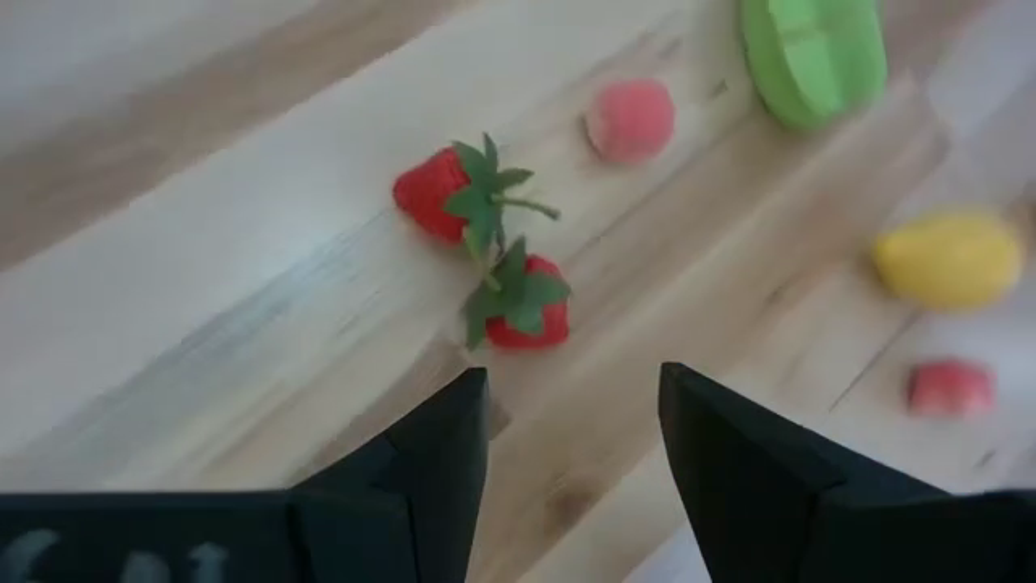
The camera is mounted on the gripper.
Exchanging the red strawberry located at [515, 308] with the lemon located at [951, 256], does the red strawberry located at [515, 308] travel toward the image's left or right side? right
Would a gripper entering from the left border of the photo reach the soft-edged pink cube located at [951, 382] sooner than one entering from the right border? no
Is it false or true that the red strawberry located at [515, 308] lies on the side of the lemon located at [951, 256] opposite the right? true
